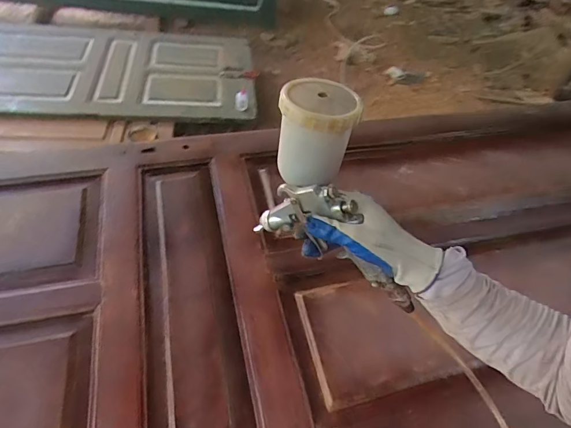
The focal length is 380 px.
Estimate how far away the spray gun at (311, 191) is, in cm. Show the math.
Edge pixels: (338, 82), (395, 304)
Actual size ≈ 26.1 cm
Size in pixels = √((395 - 338)² + (304 - 82)²) = 229 px
Distance from the camera = focal length · actual size / size in pixels = 380 · 26.1 / 229 = 43.3 cm
